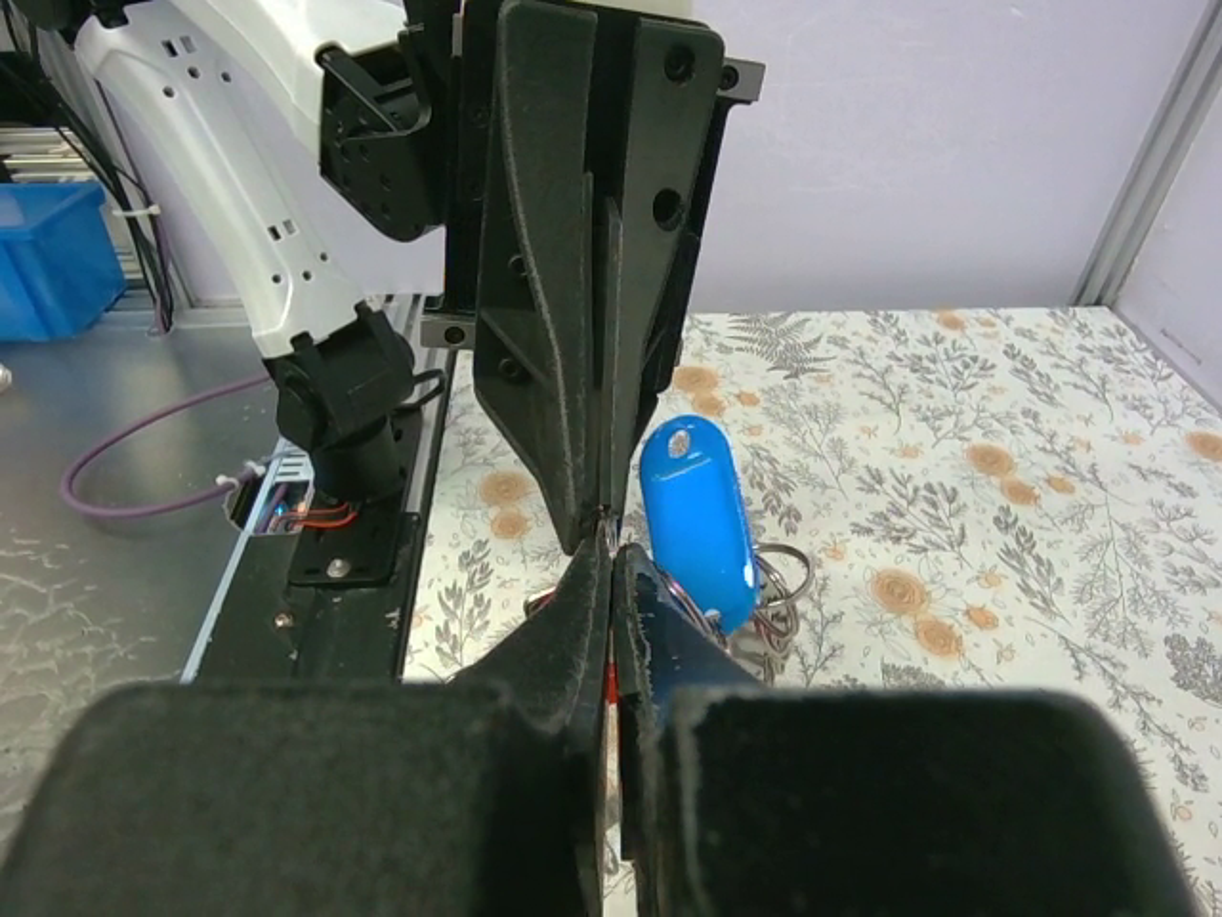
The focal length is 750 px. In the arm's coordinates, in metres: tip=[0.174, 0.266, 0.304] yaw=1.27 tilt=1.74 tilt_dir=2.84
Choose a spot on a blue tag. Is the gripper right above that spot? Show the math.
Blue tag: at (690, 482)
Spot straight below the gripper: below the image
Offset right in the image ≈ 0.014 m
Offset up in the image ≈ 0.011 m
Image right, in the arm's axes = (cos(yaw), sin(yaw)) = (cos(1.27), sin(1.27)) = (0.296, 0.955)
Image up, in the arm's axes = (-sin(yaw), cos(yaw)) = (-0.955, 0.296)
Move = offset right × image right + offset up × image up = 0.014 × (0.296, 0.955) + 0.011 × (-0.955, 0.296) = (-0.006, 0.017) m
Target = tip + move = (0.174, 0.266) + (-0.006, 0.017) = (0.168, 0.283) m
Distance to move = √((-0.006)² + 0.017²) = 0.018 m
Lined up (within 0.02 m)? 0.018 < 0.02, so yes
